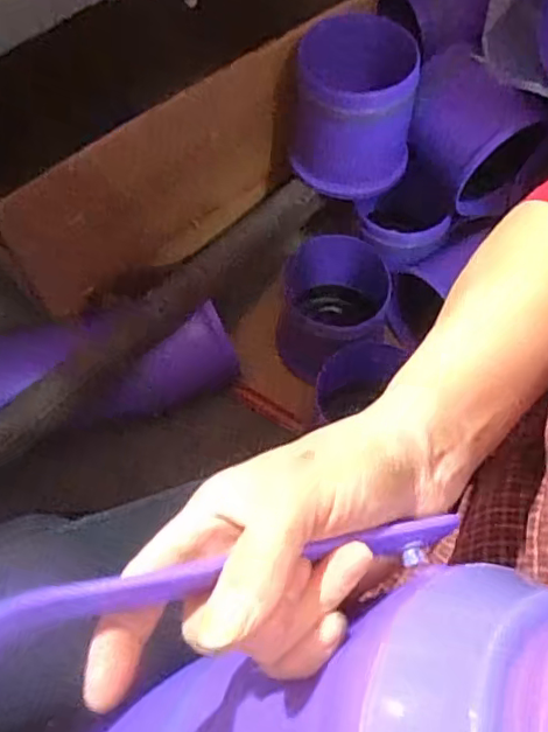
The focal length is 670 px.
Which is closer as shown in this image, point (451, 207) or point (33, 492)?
point (33, 492)

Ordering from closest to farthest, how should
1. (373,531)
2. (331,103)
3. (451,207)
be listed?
1. (373,531)
2. (331,103)
3. (451,207)

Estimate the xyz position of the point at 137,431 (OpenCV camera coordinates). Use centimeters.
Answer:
(-18.4, 8.9, 91.3)

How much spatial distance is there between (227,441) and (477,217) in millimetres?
476

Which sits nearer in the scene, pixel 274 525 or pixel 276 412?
pixel 274 525

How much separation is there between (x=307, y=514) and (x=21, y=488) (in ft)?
2.15

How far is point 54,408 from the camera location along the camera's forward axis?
2.740ft

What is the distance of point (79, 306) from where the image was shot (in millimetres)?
892

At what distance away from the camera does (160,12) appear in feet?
2.69

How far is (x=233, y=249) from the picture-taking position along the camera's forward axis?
859mm

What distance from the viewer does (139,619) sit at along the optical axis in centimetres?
23.7

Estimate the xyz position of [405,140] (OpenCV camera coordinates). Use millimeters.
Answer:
(161, -274, 819)

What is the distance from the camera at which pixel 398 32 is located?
82.1cm

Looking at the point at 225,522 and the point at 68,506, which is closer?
the point at 225,522

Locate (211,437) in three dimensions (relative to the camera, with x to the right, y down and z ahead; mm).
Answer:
(-88, 102, 955)

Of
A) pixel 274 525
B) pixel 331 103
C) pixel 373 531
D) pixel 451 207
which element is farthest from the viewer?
pixel 451 207

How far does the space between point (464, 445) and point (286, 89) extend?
0.64 meters

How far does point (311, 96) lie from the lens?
0.78 meters

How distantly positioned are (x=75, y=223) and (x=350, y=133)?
345 mm

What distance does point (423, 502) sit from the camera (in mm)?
261

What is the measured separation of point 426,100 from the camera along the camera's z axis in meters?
0.84

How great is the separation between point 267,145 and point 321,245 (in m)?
0.15
